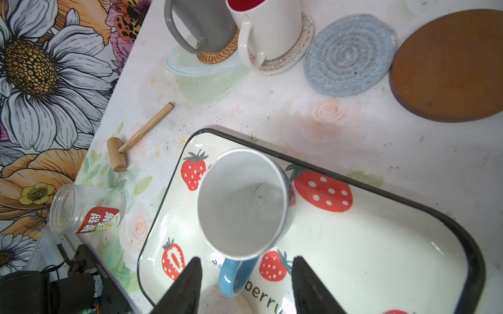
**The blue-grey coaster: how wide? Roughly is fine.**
0.11 metres

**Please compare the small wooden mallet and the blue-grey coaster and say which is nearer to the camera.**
The blue-grey coaster

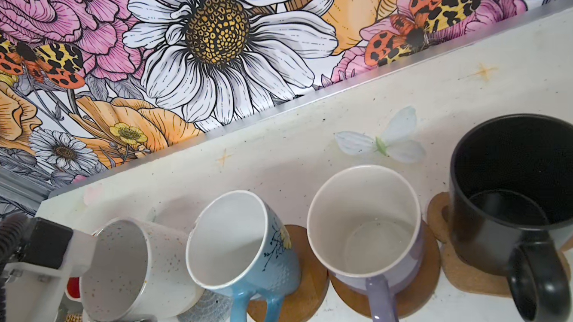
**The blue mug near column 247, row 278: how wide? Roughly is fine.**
0.07 metres

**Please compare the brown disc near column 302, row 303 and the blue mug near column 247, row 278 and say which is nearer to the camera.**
The blue mug

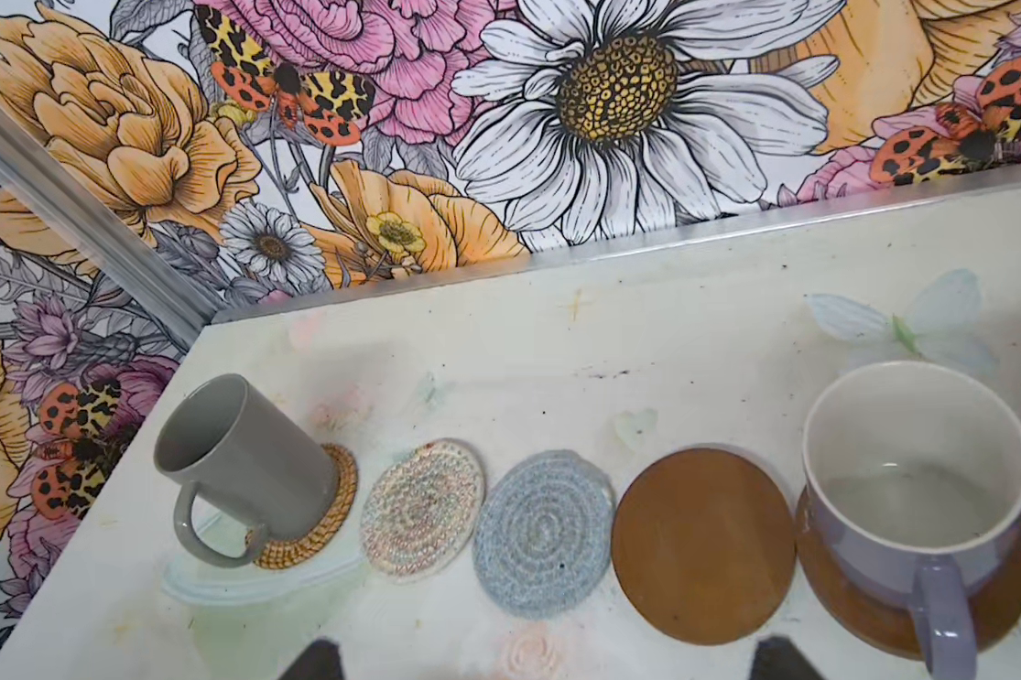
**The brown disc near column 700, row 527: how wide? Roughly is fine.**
0.11 metres

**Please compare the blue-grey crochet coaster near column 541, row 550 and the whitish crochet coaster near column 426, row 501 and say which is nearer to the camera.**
The blue-grey crochet coaster

